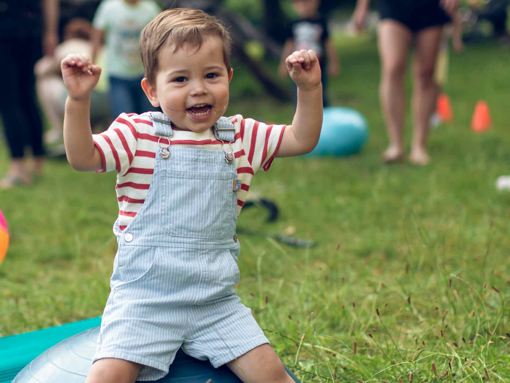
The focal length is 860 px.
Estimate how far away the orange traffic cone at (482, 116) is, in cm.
912.5
